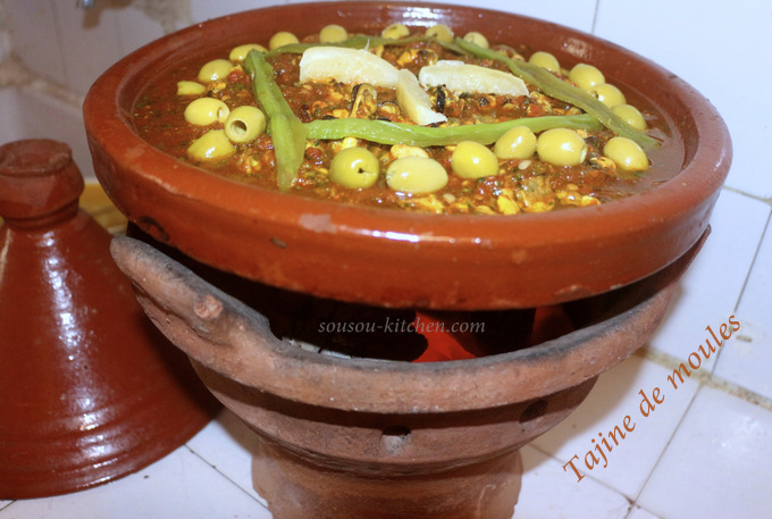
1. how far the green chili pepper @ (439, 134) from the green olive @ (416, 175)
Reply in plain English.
Approximately 3.6 centimetres.
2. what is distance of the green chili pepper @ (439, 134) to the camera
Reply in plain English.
It's 46.7 centimetres away.
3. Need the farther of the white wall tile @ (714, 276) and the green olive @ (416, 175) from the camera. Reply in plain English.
Probably the white wall tile.
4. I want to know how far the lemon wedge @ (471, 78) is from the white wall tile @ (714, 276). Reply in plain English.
They're about 21.2 centimetres apart.
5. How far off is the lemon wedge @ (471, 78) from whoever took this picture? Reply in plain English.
51.1 centimetres from the camera.
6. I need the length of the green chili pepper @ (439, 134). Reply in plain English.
It's about 12.1 centimetres long.
